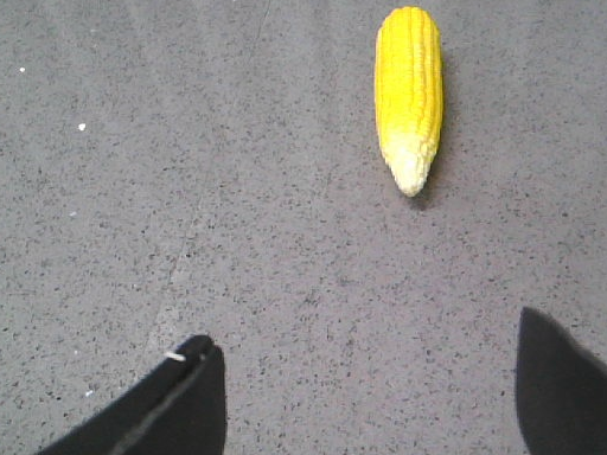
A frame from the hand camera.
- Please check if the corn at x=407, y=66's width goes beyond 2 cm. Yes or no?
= yes
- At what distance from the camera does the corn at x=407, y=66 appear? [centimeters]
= 40.5
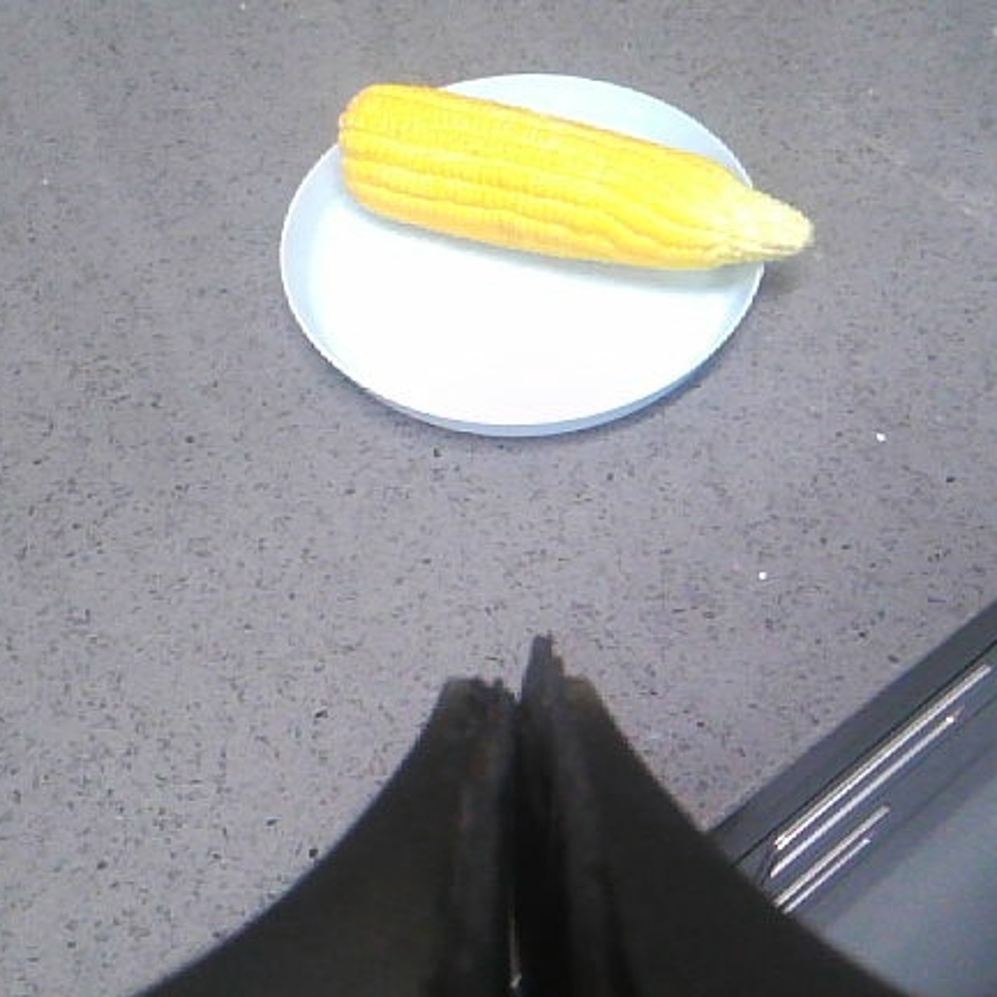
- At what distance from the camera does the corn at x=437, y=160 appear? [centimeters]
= 41.3
